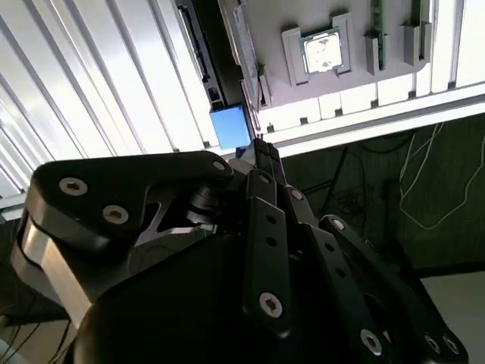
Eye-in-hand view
Ranked by vertical place in the image, with rank 1 nearest the top edge, which of the chip at [322, 51] or the disk has the lower-numbered rank? Return JSON.
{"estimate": "the chip"}
From the camera's view, is it untrue that the chip at [322, 51] is not to the left of the disk? Return JSON.
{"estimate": "no"}
To close the gap between the chip at [322, 51] and the disk by moving only the chip at [322, 51], which way should the arm slide it in the image, left or right? Return JSON.
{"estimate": "left"}
